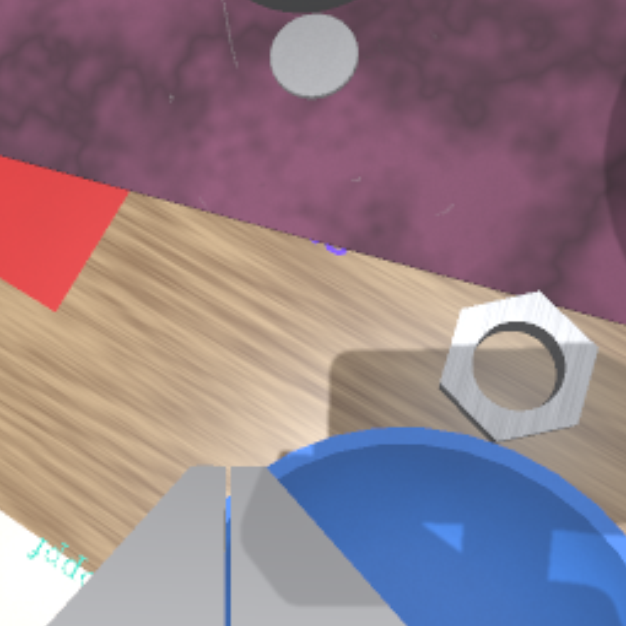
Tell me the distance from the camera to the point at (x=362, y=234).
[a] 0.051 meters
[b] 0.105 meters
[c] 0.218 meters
c
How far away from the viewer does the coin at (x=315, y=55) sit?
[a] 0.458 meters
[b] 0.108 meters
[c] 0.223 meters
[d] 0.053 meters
c
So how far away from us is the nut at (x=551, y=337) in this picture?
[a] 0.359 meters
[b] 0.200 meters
b
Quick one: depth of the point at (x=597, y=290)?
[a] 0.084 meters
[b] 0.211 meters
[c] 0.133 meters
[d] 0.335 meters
b
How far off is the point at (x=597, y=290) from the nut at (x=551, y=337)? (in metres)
0.018 meters.
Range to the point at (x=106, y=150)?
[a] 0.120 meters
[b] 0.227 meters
b
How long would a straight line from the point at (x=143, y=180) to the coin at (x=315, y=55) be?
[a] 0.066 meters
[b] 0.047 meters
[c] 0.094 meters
b
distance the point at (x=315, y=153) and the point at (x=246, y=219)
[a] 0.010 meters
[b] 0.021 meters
b
